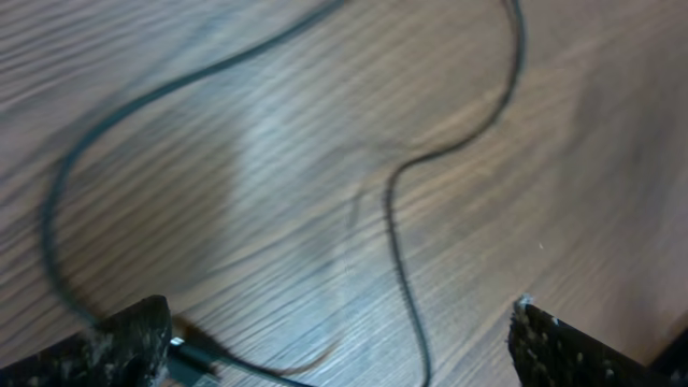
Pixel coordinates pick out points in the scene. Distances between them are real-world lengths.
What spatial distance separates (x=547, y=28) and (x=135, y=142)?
0.298m

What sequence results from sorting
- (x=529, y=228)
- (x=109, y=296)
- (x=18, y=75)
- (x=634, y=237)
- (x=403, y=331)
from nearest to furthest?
(x=18, y=75), (x=109, y=296), (x=403, y=331), (x=529, y=228), (x=634, y=237)

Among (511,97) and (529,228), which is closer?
(511,97)

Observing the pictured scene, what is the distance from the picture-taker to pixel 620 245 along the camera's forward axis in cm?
33.8

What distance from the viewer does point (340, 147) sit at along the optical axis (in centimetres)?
22.2

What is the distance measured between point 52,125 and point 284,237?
13.1cm

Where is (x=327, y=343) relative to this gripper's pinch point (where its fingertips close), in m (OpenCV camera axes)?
(-0.011, 0.069, 0.144)

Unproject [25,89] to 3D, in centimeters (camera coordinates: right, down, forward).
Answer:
(-15.1, -4.9, 16.3)

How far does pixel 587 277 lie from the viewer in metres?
0.327

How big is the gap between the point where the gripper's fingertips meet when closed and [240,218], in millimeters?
129

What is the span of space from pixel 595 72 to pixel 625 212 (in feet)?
0.460

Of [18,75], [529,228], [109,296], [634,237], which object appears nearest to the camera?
[18,75]

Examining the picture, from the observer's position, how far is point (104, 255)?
185mm

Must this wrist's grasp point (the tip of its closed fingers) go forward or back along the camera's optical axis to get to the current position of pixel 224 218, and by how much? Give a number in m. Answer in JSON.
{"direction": "forward", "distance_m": 0.108}

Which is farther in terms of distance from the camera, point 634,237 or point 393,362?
point 634,237

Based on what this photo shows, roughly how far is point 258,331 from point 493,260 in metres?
0.189

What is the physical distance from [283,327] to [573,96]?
0.291 metres

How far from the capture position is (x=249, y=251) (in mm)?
211

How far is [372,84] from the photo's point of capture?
22.4cm

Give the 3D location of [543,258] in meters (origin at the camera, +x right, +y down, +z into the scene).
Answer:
(0.173, 0.056, 0.303)

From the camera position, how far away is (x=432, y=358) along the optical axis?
0.274 metres

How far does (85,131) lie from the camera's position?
17.4 cm

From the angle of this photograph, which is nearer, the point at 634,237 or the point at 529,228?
the point at 529,228

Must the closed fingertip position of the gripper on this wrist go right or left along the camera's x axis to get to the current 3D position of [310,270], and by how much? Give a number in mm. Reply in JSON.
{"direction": "left", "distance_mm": 22}

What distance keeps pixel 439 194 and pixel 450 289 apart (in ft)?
0.254

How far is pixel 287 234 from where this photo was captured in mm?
218

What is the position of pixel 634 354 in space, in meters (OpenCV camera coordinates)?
(0.312, 0.173, 0.373)
